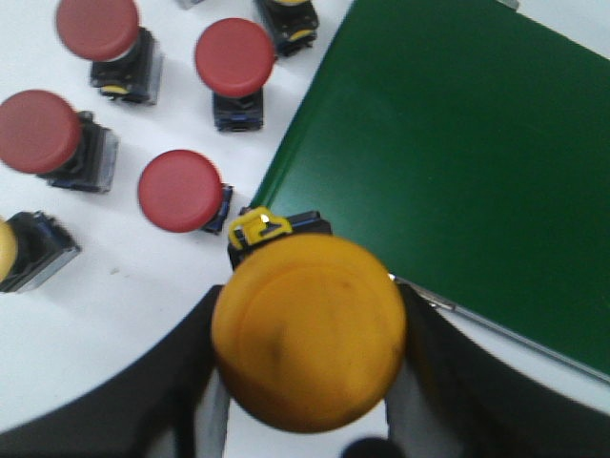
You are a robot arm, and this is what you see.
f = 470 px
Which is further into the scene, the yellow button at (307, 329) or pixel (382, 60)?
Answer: pixel (382, 60)
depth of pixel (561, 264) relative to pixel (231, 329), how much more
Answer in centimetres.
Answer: 14.0cm
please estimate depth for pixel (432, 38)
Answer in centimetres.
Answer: 23.9cm
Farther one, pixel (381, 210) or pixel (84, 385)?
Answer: pixel (84, 385)
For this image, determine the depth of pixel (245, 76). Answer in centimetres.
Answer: 22.1cm
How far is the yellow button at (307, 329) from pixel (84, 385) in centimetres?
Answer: 23.3cm
